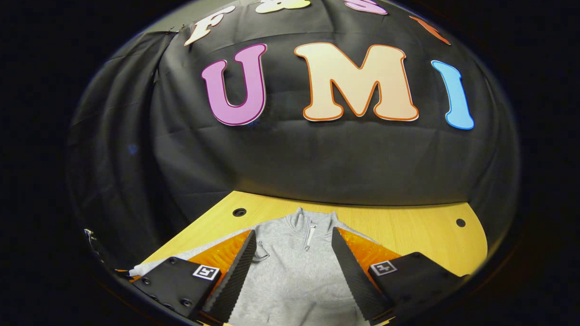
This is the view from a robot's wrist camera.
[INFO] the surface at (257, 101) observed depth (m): 0.459
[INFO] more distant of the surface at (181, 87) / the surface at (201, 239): surface at (181, 87)
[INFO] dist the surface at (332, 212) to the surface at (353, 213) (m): 0.080
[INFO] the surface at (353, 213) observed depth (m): 0.476
